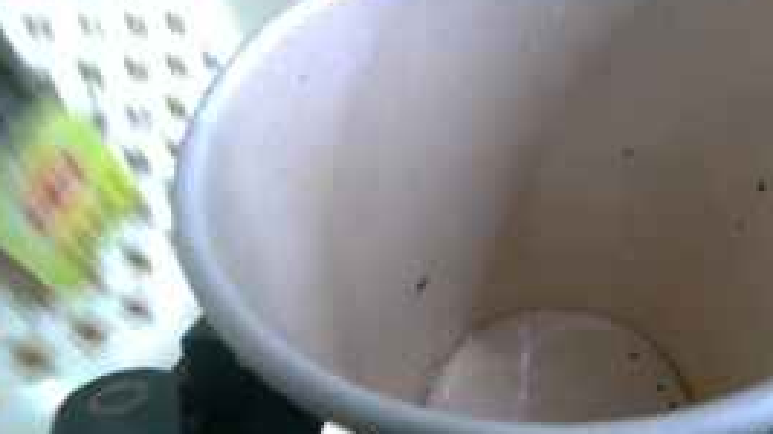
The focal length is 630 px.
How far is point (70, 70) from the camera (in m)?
0.135
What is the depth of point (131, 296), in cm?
13.6
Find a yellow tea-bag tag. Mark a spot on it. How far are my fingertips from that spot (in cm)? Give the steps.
Where the fingertips would meet: at (532, 250), depth ≈ 11.2 cm
Yellow tea-bag tag: at (50, 183), depth ≈ 12.1 cm
Forward = object depth - fingertip depth = 12.1 - 11.2 = 0.9 cm
Right of the fingertips ≈ -9.3 cm
Down from the fingertips ≈ -1.2 cm
Total distance = √(forward² + right² + down²) = √(0.9² + (-9.3)² + (-1.2)²) = 9.4 cm
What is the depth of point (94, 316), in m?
0.129
